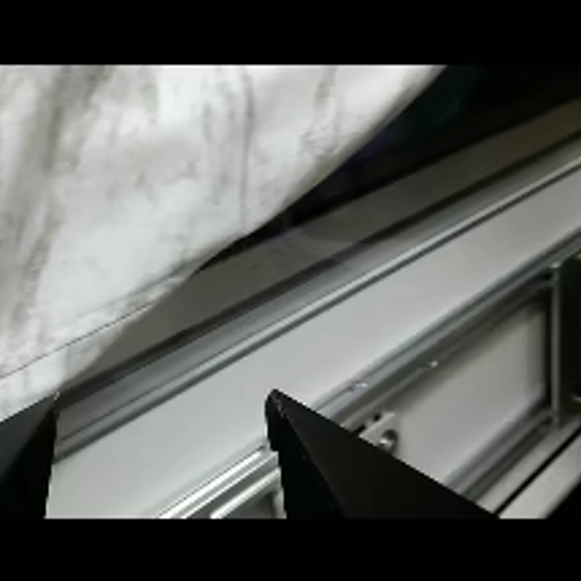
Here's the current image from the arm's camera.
| 3D distance between the surface at 531,244 and the surface at 517,149 | 7.0 centimeters |
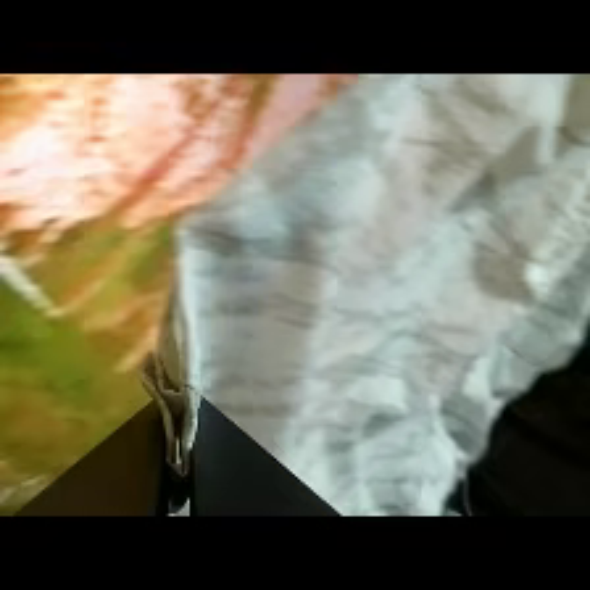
| 3D distance between the surface at 135,446 and the surface at 111,483 | 1.7 centimeters |
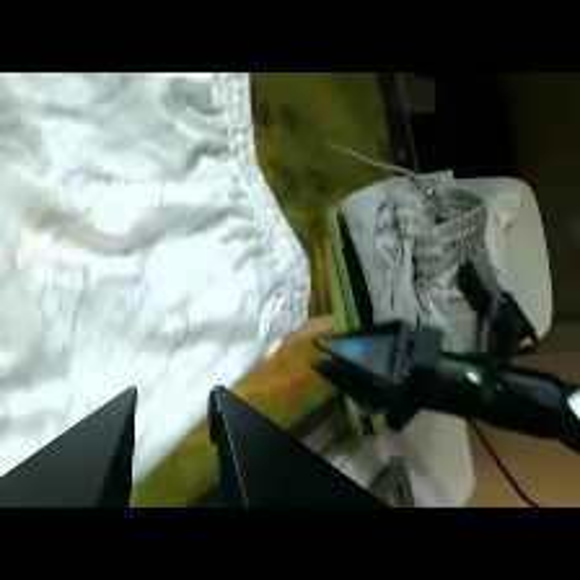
| 3D distance between the surface at 462,490 and the surface at 50,420 | 83.5 centimeters |
